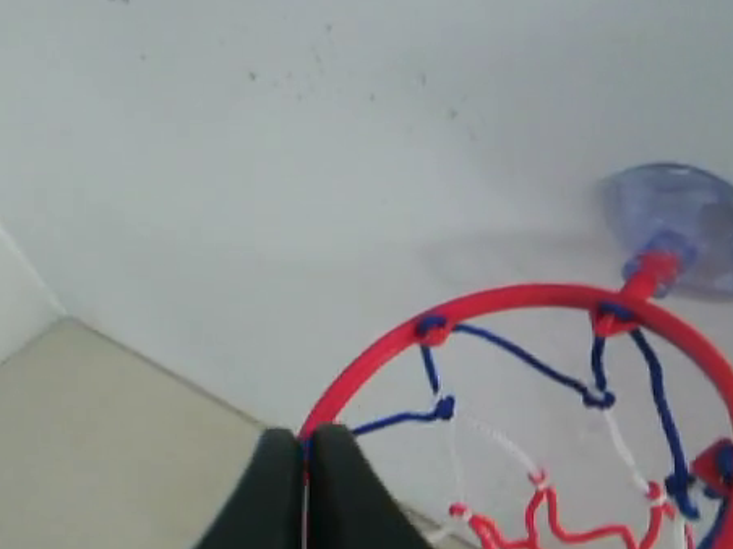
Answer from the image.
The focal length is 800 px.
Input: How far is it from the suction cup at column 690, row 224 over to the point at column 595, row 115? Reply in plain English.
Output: The 3D distance between the suction cup at column 690, row 224 and the point at column 595, row 115 comes to 33mm.
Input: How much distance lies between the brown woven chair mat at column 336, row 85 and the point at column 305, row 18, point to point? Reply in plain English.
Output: I can't see the brown woven chair mat here.
